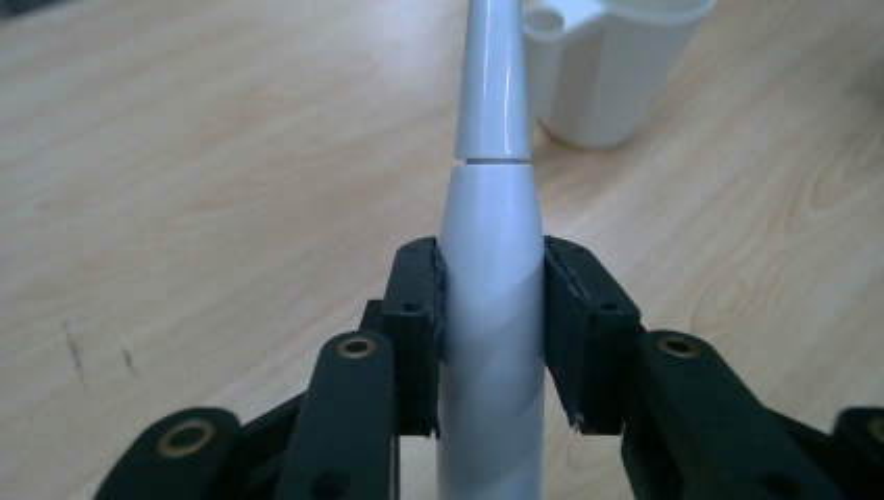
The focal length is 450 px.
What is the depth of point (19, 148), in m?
0.28
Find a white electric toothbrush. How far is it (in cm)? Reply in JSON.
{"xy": [493, 232], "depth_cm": 8.7}
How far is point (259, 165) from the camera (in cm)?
28.1
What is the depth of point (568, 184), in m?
0.28
